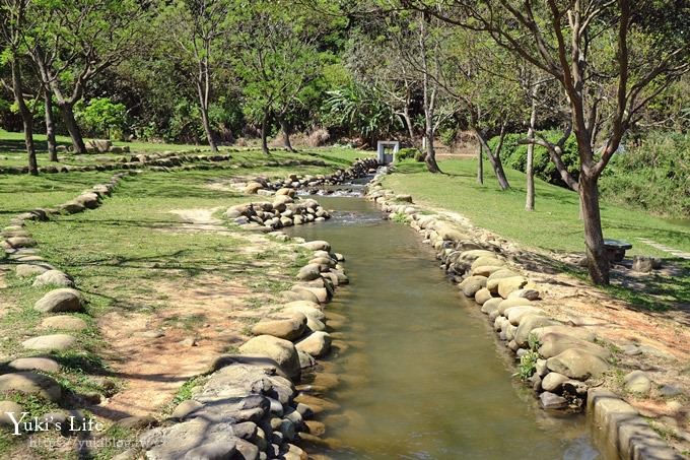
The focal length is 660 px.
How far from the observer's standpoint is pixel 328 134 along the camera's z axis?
48.9m

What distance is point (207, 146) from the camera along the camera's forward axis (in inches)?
1590

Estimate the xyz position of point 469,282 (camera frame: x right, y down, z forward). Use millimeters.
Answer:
(2092, 888, 11188)

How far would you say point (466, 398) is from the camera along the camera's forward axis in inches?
274

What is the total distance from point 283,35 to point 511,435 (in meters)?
33.6

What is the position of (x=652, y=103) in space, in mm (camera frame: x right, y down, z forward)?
(8673, -3572, 18719)

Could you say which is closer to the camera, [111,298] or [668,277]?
[111,298]

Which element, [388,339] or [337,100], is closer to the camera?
[388,339]

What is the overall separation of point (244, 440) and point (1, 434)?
64.8 inches

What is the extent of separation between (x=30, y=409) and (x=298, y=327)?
3626mm

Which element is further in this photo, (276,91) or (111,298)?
(276,91)

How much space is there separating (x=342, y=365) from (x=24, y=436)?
12.7 ft

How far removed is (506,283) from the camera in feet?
33.9

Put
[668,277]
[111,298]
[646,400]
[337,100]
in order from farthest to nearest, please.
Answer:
[337,100], [668,277], [111,298], [646,400]

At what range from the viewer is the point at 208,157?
2980 cm

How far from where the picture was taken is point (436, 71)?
87.2 feet

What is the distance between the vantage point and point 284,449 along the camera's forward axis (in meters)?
5.39

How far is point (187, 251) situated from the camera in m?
11.9

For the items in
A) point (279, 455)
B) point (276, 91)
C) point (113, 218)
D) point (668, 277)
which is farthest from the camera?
point (276, 91)

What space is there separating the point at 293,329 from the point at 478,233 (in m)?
8.86

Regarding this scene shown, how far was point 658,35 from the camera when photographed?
42.2ft

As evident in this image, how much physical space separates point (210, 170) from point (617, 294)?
20211 millimetres

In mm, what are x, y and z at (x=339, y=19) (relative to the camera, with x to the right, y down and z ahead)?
(-114, -4303, 13617)
